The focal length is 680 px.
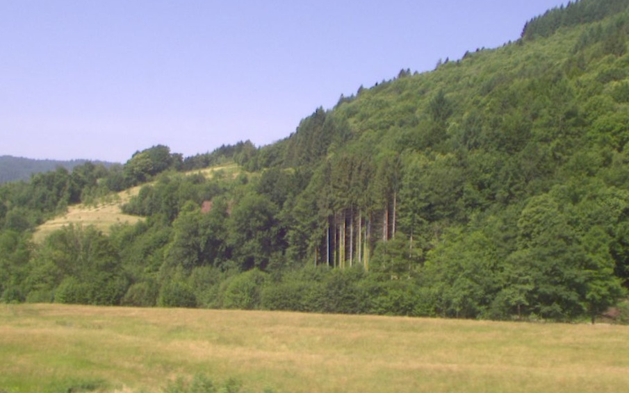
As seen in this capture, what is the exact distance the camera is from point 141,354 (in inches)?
2469

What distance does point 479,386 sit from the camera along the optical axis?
48.6m

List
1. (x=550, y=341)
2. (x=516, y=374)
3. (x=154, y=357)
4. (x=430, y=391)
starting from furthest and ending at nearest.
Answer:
(x=550, y=341) > (x=154, y=357) > (x=516, y=374) > (x=430, y=391)

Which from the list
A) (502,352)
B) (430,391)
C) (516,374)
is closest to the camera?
(430,391)

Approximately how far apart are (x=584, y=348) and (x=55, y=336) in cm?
5741

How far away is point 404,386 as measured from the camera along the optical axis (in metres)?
48.9

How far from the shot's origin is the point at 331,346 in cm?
7538

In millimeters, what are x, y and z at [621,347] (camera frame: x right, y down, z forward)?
(33116, 15797, 74367)

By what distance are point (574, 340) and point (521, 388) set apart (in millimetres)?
35717

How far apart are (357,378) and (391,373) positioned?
151 inches

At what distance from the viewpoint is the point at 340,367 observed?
57006 millimetres

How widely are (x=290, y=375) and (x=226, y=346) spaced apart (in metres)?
22.3

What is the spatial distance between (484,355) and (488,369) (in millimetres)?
14241

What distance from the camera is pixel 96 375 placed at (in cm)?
5310

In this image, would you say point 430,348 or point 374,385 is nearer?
point 374,385

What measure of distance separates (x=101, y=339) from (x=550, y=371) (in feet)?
148

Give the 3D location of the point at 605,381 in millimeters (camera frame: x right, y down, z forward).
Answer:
(21434, 13198, 50395)

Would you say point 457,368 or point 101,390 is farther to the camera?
point 457,368

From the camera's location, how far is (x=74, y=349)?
216ft

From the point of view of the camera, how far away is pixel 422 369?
55.2m

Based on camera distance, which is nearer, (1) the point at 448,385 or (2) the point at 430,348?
(1) the point at 448,385

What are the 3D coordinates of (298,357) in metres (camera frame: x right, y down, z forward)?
(-1.51, 14.31, 62.09)

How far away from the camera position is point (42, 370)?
55.6 meters
